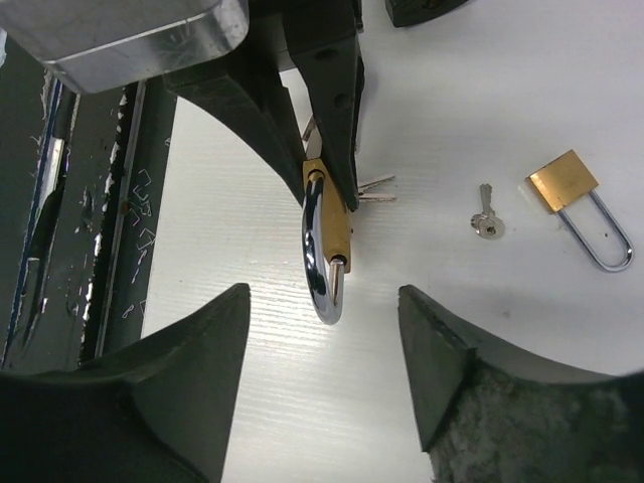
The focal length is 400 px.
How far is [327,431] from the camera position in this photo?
0.241 meters

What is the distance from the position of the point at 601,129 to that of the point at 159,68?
0.256 metres

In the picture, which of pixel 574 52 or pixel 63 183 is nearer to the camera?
pixel 574 52

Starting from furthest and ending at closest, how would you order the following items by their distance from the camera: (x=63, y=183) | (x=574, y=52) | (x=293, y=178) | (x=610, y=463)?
(x=63, y=183) → (x=574, y=52) → (x=293, y=178) → (x=610, y=463)

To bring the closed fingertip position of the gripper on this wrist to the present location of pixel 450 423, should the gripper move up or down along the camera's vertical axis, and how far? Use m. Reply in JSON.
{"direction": "down", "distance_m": 0.023}

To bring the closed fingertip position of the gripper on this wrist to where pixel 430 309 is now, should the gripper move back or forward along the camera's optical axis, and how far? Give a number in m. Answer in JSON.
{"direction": "back", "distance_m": 0.033}

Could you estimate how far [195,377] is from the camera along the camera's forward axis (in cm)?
9.2

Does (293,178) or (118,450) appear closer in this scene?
(118,450)

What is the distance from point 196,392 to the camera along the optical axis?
0.302 ft

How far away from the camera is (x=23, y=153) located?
306 millimetres

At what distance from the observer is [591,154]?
233 millimetres

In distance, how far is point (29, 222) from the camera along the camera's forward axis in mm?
297

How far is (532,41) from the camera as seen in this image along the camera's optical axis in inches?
9.77

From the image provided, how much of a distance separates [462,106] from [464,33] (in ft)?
0.167

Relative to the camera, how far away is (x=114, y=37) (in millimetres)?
69

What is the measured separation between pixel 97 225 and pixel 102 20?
25.9cm

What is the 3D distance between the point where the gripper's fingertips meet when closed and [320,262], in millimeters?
13

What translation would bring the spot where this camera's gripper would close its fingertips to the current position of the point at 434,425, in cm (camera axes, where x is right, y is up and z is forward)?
(3.0, -2.9, -4.5)

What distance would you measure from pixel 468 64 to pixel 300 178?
0.149 m

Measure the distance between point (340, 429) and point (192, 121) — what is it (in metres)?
0.235

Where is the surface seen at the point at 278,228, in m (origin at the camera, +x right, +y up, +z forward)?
(-0.032, 0.012, 0.264)

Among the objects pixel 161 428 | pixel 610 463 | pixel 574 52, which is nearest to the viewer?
pixel 610 463

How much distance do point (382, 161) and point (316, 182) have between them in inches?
3.71

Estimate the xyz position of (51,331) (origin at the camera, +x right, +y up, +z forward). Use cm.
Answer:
(-20.0, -6.2, 28.5)

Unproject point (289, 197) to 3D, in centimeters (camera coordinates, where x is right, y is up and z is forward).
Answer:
(-2.4, 3.3, 26.5)

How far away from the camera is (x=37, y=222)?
0.975 feet

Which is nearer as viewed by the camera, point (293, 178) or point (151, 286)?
point (293, 178)
